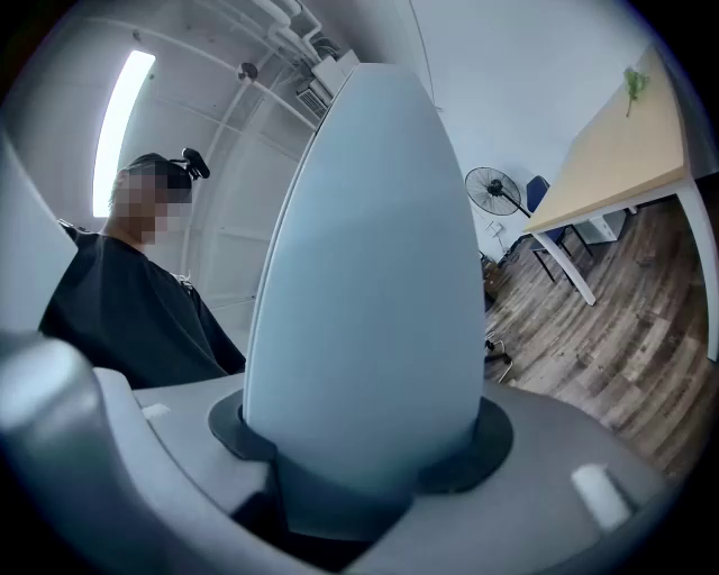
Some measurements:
proximity winner the spot at pixel (x=220, y=274) vs the spot at pixel (x=248, y=303) = spot at pixel (x=220, y=274)
the spot at pixel (x=253, y=303) compared to the spot at pixel (x=489, y=246), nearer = spot at pixel (x=489, y=246)
depth reading for the spot at pixel (x=271, y=142) (m) = 2.03
